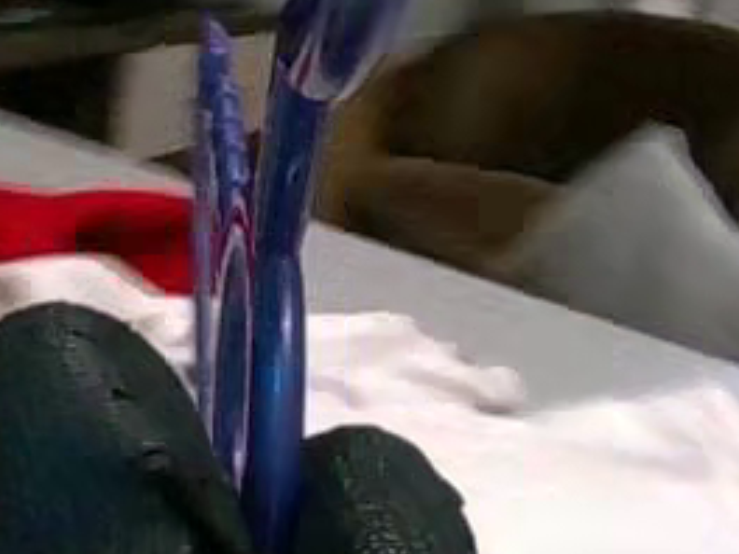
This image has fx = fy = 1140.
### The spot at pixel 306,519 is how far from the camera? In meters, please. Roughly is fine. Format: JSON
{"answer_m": 0.08}

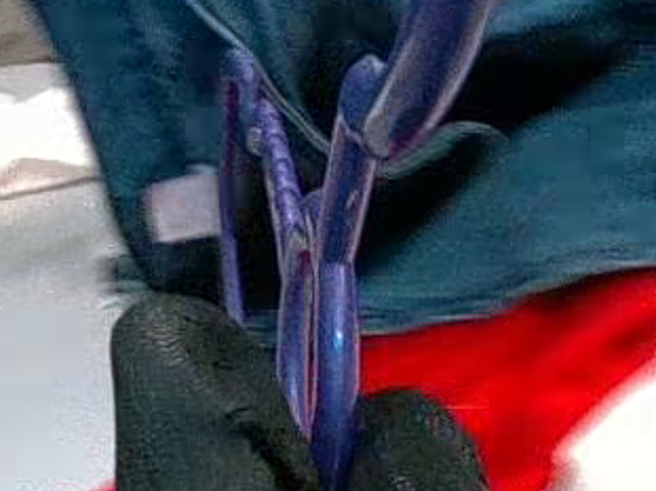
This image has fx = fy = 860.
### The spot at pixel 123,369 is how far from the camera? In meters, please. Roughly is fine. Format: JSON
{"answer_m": 0.08}

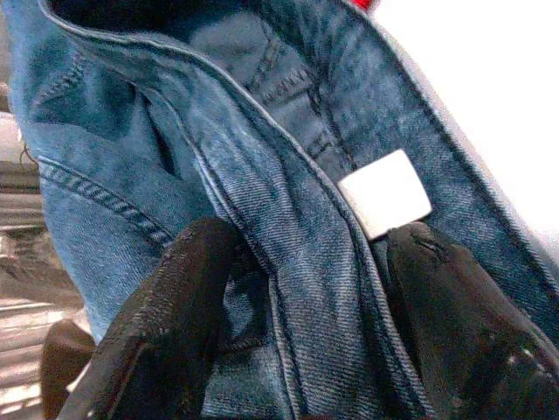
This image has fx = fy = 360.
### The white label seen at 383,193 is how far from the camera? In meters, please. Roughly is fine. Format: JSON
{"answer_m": 0.10}

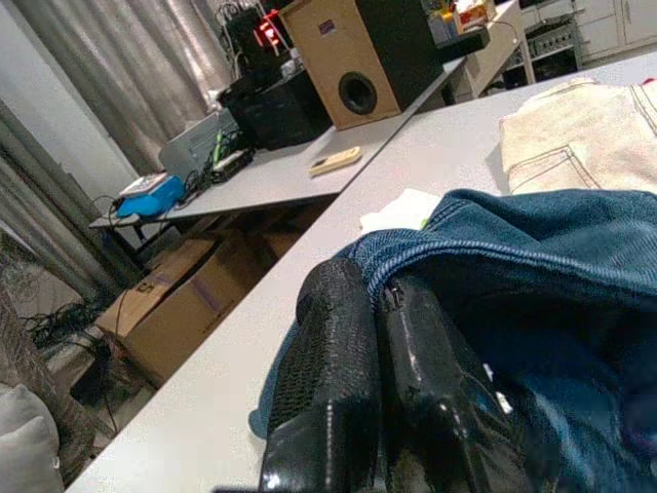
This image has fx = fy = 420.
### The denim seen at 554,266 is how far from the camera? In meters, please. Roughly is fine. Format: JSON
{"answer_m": 0.09}

